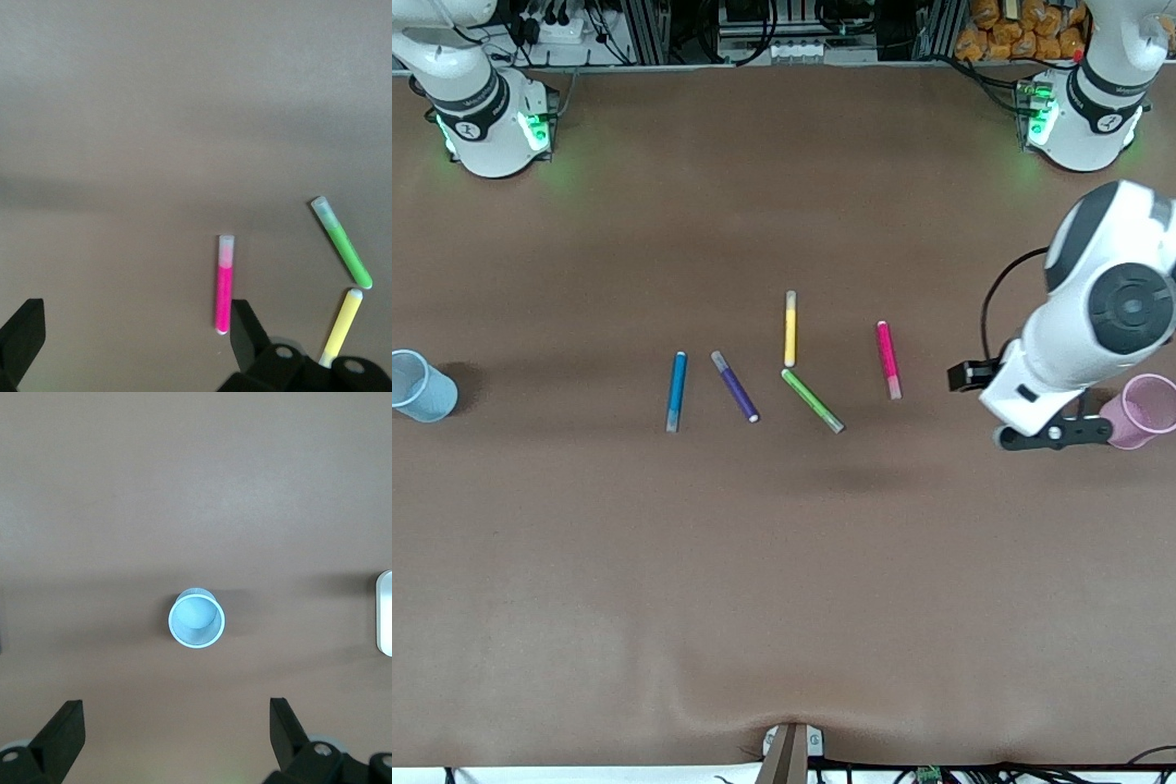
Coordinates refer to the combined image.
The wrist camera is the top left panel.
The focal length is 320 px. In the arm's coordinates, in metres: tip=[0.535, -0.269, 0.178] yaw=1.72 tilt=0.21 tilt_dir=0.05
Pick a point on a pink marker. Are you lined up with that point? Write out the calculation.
Pink marker: at (224, 286)
Where the gripper would land: (150, 207)
Error right in the image ≈ 0.082 m
Error up in the image ≈ -0.098 m
Image right, in the arm's axes = (cos(yaw), sin(yaw)) = (cos(1.72), sin(1.72)) = (-0.149, 0.989)
Image up, in the arm's axes = (-sin(yaw), cos(yaw)) = (-0.989, -0.149)
Move = error right · image right + error up · image up = 0.082 · (-0.149, 0.989) + (-0.098) · (-0.989, -0.149) = (0.085, 0.096) m
New position = tip + move = (0.535, -0.269) + (0.085, 0.096) = (0.620, -0.173) m
Distance to move = √(0.085² + 0.096²) = 0.128 m
Lined up (within 0.02 m)? 0.128 ≥ 0.02, so no
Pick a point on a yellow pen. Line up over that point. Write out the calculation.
Yellow pen: at (344, 326)
Where the gripper would land: (150, 207)
Error right in the image ≈ 0.232 m
Error up in the image ≈ -0.159 m
Image right, in the arm's axes = (cos(yaw), sin(yaw)) = (cos(1.72), sin(1.72)) = (-0.149, 0.989)
Image up, in the arm's axes = (-sin(yaw), cos(yaw)) = (-0.989, -0.149)
Move = error right · image right + error up · image up = 0.232 · (-0.149, 0.989) + (-0.159) · (-0.989, -0.149) = (0.123, 0.253) m
New position = tip + move = (0.535, -0.269) + (0.123, 0.253) = (0.658, -0.016) m
Distance to move = √(0.123² + 0.253²) = 0.281 m
Lined up before moving (within 0.02 m)? 0.281 ≥ 0.02, so no
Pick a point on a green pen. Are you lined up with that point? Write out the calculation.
Green pen: at (341, 242)
Where the gripper would land: (150, 207)
Error right in the image ≈ 0.207 m
Error up in the image ≈ -0.043 m
Image right, in the arm's axes = (cos(yaw), sin(yaw)) = (cos(1.72), sin(1.72)) = (-0.149, 0.989)
Image up, in the arm's axes = (-sin(yaw), cos(yaw)) = (-0.989, -0.149)
Move = error right · image right + error up · image up = 0.207 · (-0.149, 0.989) + (-0.043) · (-0.989, -0.149) = (0.012, 0.211) m
New position = tip + move = (0.535, -0.269) + (0.012, 0.211) = (0.547, -0.058) m
Distance to move = √(0.012² + 0.211²) = 0.211 m
Lined up (within 0.02 m)? 0.211 ≥ 0.02, so no
